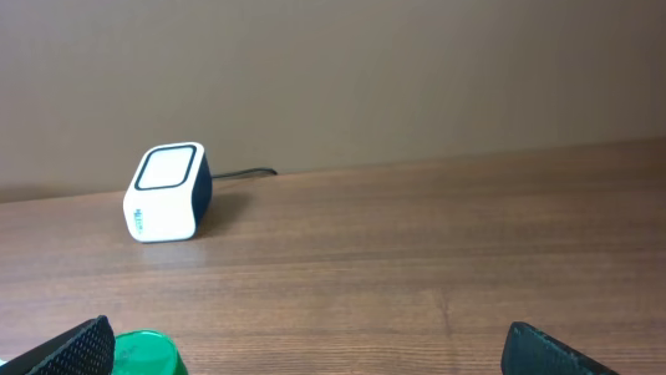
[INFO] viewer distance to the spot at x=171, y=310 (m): 0.381
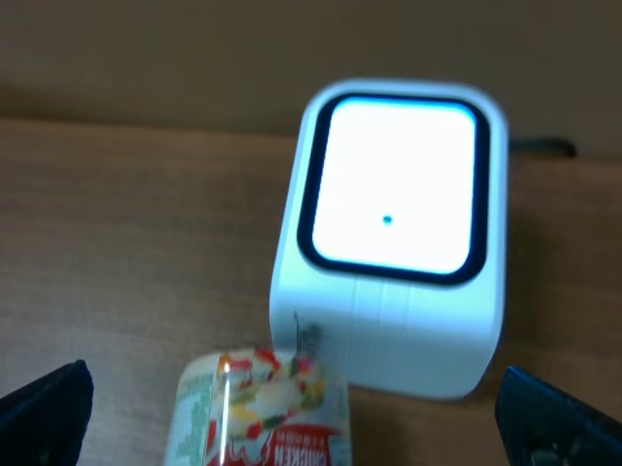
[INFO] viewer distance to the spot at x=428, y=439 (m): 0.192
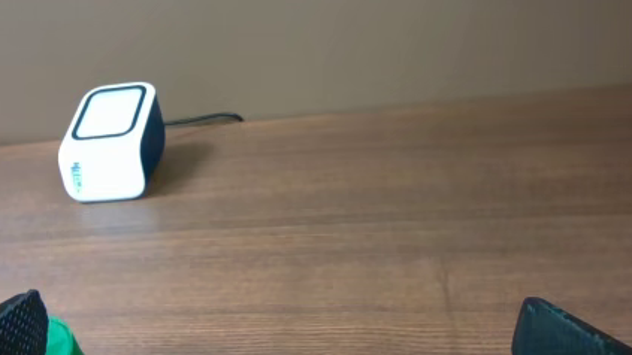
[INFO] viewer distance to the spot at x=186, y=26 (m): 0.574
